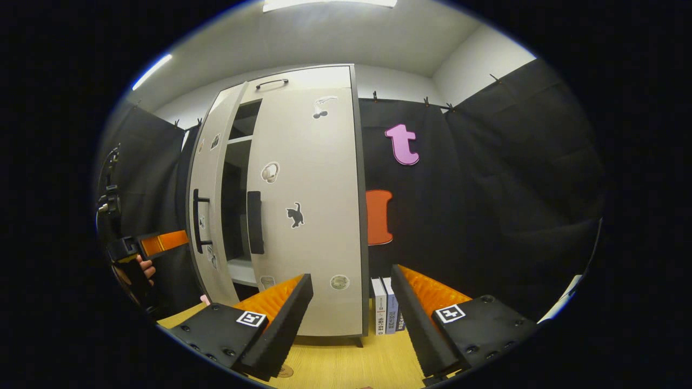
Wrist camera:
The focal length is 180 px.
How much depth separates pixel (x=261, y=229) from pixel (x=456, y=124) (cm)? Tell me briefly.
56.4 centimetres, approximately.
ok so the cabinet at (x=324, y=216) and pixel (x=397, y=205), which one is further away from the camera in this shot
Answer in a sentence.
That's pixel (x=397, y=205).
Estimate the distance from the camera to pixel (x=458, y=207). Use cm. Tell me briefly.
Looks like 82.9 centimetres.
does the camera sit more than 40 centimetres from pixel (x=394, y=230)
Yep.
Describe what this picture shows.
A fisheye view shows a tall pale cabinet decorated with stickers, black curtains with colourful letters, a few books on a yellow surface, and gripper jaws in the foreground.
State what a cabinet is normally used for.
A cabinet is normally used for storing things behind its doors.
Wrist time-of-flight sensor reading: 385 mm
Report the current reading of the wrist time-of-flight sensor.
385 mm
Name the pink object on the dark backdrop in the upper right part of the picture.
It is a pink letter "t".
